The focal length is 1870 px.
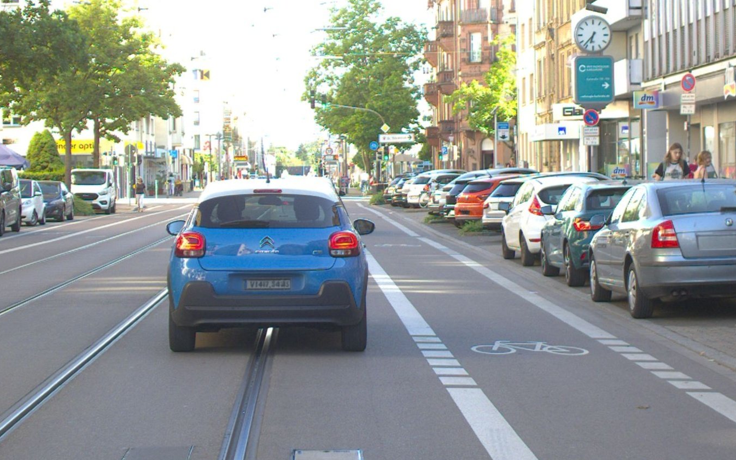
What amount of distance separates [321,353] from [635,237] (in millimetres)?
5822

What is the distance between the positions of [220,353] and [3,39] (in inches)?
1300

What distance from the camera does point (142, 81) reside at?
2972 inches

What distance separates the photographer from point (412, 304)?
22018 millimetres

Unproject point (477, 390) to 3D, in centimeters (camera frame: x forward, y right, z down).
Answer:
(1359, 79, 115)

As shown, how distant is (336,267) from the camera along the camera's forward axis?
15214mm

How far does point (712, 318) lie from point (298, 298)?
6.49 metres

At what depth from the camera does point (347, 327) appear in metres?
15.2

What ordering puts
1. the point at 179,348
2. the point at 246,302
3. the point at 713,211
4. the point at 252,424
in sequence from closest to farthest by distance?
the point at 252,424 < the point at 246,302 < the point at 179,348 < the point at 713,211

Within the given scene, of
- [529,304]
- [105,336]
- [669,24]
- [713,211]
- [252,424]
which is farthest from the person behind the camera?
[669,24]

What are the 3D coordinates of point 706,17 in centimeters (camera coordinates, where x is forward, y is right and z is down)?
(6036, 1090, -679)

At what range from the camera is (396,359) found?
51.6ft

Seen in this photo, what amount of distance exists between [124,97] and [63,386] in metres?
65.3

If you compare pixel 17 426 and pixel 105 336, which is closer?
pixel 17 426

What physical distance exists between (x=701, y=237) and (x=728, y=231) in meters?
0.29

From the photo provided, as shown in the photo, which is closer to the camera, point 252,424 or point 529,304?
point 252,424

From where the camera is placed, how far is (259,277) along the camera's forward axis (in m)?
15.2

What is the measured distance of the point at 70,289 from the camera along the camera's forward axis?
25590 mm

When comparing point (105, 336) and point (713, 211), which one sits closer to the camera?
point (105, 336)

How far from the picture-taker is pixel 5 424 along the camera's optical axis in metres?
11.6

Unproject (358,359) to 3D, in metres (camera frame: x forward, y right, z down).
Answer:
(15.64, -0.08, 1.07)

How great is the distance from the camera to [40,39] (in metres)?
47.5

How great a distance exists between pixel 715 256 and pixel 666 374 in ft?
14.1
